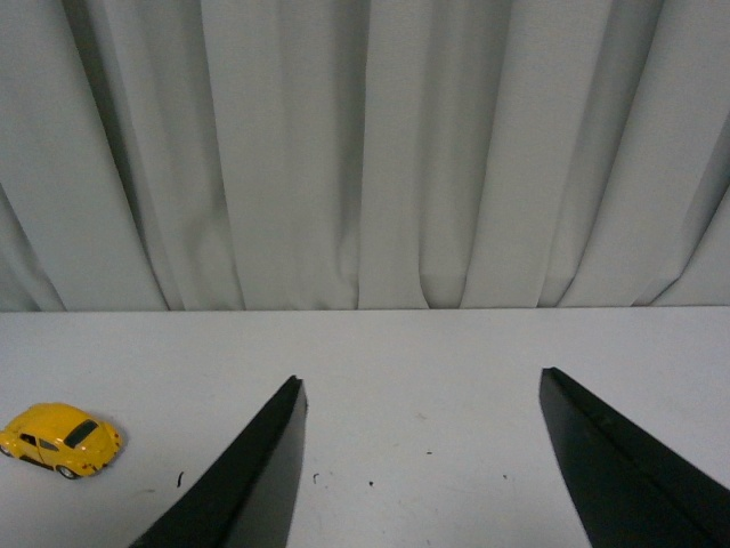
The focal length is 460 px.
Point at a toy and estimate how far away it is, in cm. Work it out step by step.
Position in the image: (59, 437)
Edge pixels: (11, 420), (114, 458)
Apparent span = √((114 − 11)² + (458 − 420)²) = 110 px
Actual span ≈ 9.2 cm
Depth = focal length × actual span / apparent span = 460 × 9.2 / 110 = 38.5 cm
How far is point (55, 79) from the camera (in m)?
0.404
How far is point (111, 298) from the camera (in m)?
0.569
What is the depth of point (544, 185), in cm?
44.3
